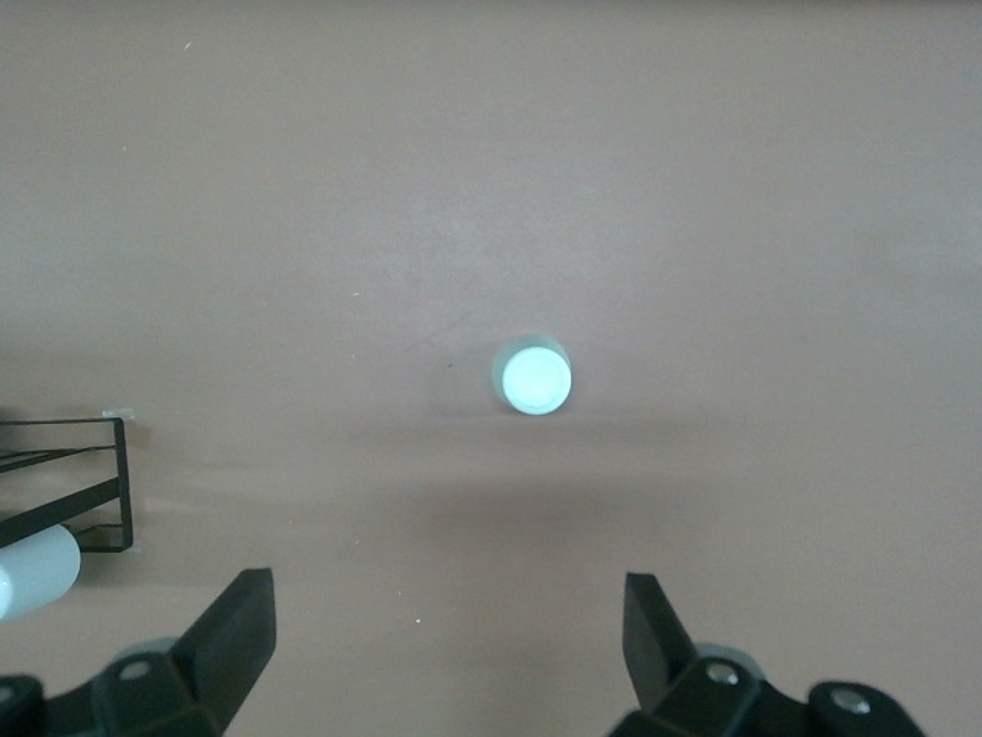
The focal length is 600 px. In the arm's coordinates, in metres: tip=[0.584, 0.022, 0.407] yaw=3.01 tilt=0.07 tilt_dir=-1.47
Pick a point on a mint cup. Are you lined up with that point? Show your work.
Mint cup: pixel (537, 378)
Spot straight below the gripper: (486, 412)
Offset right in the picture ≈ 0.044 m
Offset up in the picture ≈ 0.037 m
Picture right, in the arm's axes = (cos(yaw), sin(yaw)) = (cos(3.01), sin(3.01)) = (-0.991, 0.131)
Picture up, in the arm's axes = (-sin(yaw), cos(yaw)) = (-0.131, -0.991)
Move = offset right × picture right + offset up × picture up = 0.044 × (-0.991, 0.131) + 0.037 × (-0.131, -0.991) = (-0.048, -0.031) m
New position = tip + move = (0.584, 0.022) + (-0.048, -0.031) = (0.536, -0.009) m
Length of the move = √((-0.048)² + (-0.031)²) = 0.057 m
Lined up (within 0.02 m)? 0.057 ≥ 0.02, so no
